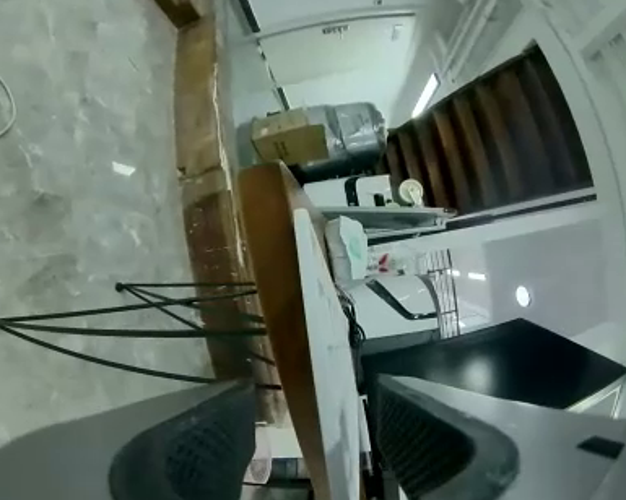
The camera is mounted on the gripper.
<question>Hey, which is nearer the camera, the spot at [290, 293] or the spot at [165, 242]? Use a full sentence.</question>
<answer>From the camera's viewpoint, the closer of the spot at [290, 293] and the spot at [165, 242] is the spot at [290, 293].</answer>
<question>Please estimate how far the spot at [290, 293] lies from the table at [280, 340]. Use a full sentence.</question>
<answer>The spot at [290, 293] and the table at [280, 340] are 0.028 metres apart.</answer>
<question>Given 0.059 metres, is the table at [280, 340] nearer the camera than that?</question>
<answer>nope</answer>
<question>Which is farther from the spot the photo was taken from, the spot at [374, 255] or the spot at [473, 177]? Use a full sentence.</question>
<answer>Measured from the camera, the farther of the spot at [374, 255] and the spot at [473, 177] is the spot at [473, 177].</answer>
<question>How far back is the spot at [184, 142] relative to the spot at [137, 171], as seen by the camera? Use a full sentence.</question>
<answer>The depth gap between the spot at [137, 171] and the farther spot at [184, 142] is 0.285 metres.</answer>
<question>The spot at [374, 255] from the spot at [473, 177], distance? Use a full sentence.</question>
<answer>The Euclidean distance from the spot at [374, 255] to the spot at [473, 177] measures 2.342 metres.</answer>
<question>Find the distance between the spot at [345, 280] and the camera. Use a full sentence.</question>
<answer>Seen from the camera, the spot at [345, 280] lies at a depth of 0.376 metres.</answer>
